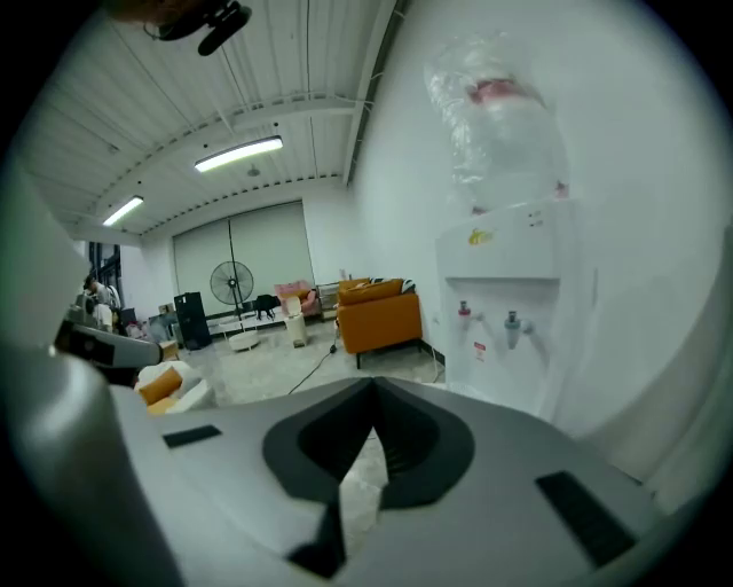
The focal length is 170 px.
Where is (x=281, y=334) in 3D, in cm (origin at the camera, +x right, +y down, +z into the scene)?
(-156.1, 72.3, 275.5)

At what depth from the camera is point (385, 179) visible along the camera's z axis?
157.3 cm

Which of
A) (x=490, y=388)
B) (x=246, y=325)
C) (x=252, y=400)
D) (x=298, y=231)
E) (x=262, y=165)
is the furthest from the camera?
(x=298, y=231)

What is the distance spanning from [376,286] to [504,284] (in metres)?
1.156

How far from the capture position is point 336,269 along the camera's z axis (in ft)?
11.306

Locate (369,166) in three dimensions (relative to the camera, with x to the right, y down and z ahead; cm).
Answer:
(-2.7, -163.7, 196.8)

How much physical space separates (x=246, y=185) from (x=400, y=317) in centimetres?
382.1

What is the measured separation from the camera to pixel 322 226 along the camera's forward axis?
3.349 m

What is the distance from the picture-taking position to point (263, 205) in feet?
10.108

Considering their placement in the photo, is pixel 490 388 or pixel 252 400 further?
pixel 252 400

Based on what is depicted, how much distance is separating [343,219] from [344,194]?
58.0 centimetres

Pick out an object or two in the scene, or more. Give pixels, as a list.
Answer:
- clear bottle [499,114]
- white water dispenser [504,288]

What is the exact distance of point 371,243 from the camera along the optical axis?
254.5 centimetres

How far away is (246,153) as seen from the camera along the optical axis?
1.515 metres

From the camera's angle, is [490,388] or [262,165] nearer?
[490,388]

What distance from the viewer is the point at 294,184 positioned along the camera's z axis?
3.149 meters

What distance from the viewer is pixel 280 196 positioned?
3127 mm

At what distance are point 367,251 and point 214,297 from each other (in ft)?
11.625
